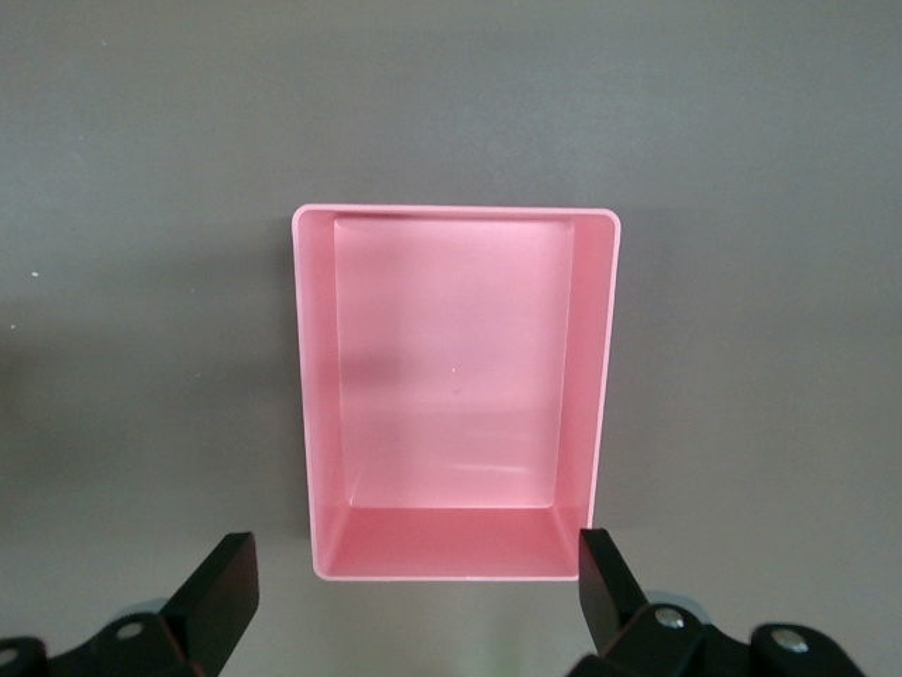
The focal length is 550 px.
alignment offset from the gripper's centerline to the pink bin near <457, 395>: Right: 17 mm and down: 38 mm.
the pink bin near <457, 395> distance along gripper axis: 373 mm.
